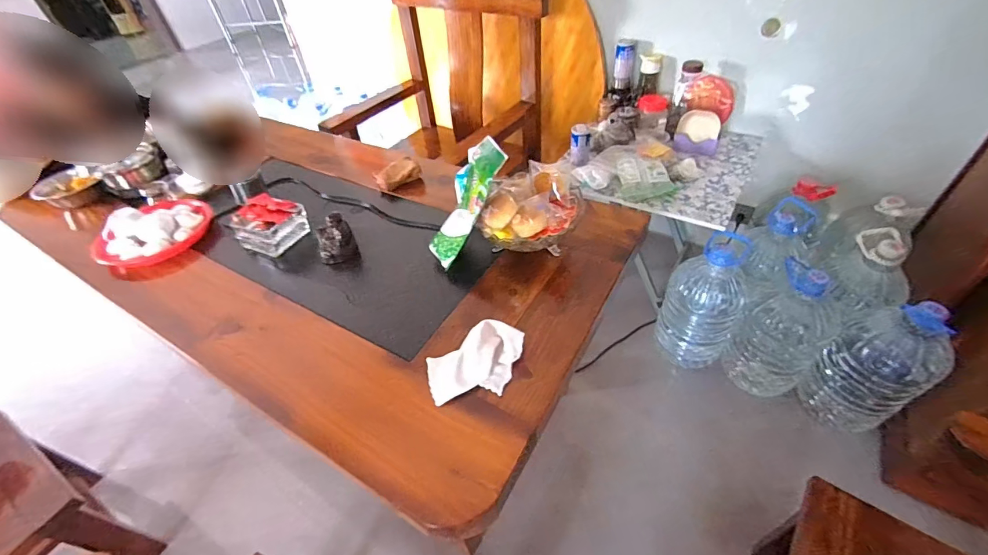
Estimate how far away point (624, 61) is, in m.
1.510
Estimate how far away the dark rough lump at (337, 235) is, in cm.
94.6
